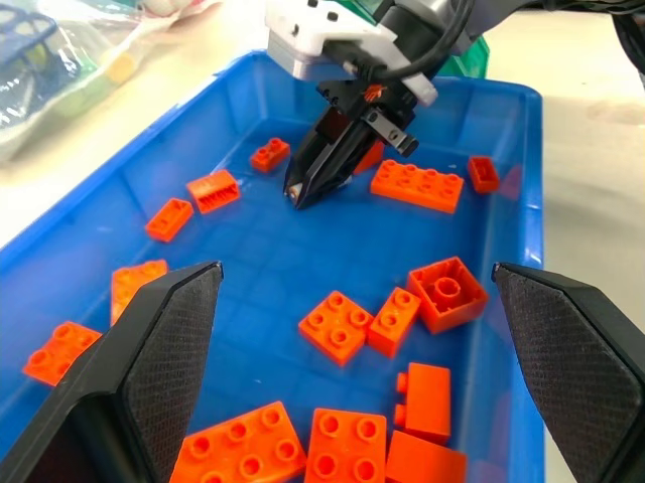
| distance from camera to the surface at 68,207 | 19.8 centimetres. |
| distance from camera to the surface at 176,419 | 7.2 centimetres. |
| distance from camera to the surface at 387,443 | 17.0 centimetres. |
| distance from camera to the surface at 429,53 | 19.2 centimetres. |
